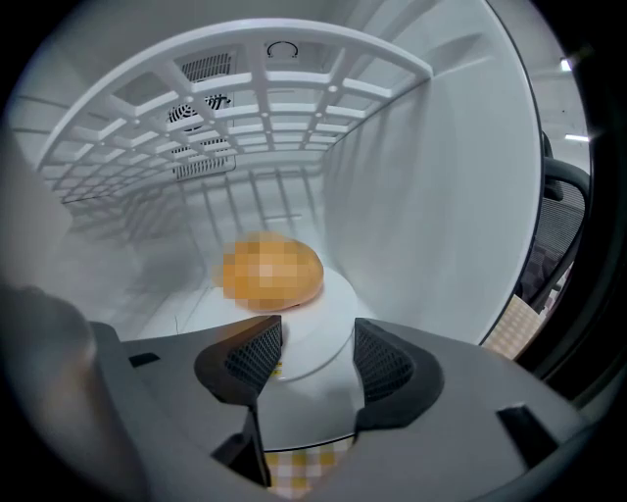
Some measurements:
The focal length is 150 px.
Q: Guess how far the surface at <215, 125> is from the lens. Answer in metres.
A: About 0.073 m.
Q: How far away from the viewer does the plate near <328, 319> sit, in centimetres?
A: Around 12.3 cm.
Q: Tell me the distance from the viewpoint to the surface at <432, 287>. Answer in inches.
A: It's about 2.4 in away.
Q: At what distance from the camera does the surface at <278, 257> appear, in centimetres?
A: Its depth is about 11.0 cm.
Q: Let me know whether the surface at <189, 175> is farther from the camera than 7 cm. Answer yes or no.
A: Yes
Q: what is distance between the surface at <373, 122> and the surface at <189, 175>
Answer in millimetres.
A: Approximately 232 mm.
